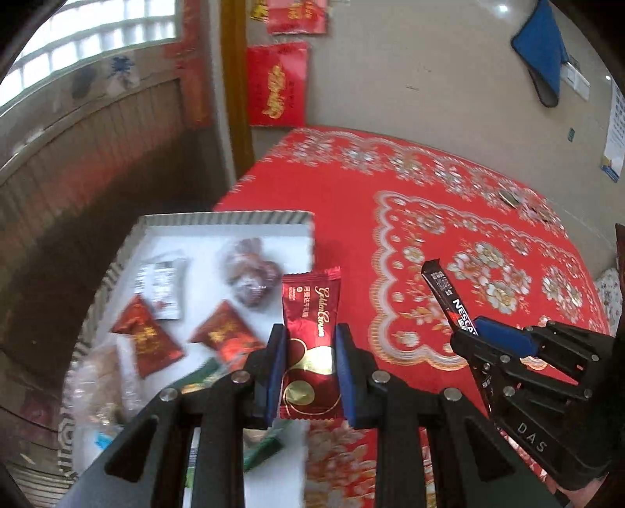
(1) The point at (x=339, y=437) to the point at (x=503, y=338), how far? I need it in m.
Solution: 0.14
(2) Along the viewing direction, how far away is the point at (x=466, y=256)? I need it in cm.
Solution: 28
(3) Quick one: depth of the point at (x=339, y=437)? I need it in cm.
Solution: 15
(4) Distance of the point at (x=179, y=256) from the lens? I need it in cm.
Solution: 24
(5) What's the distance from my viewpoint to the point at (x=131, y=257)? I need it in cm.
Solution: 23
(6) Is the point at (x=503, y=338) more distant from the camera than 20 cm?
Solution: No.
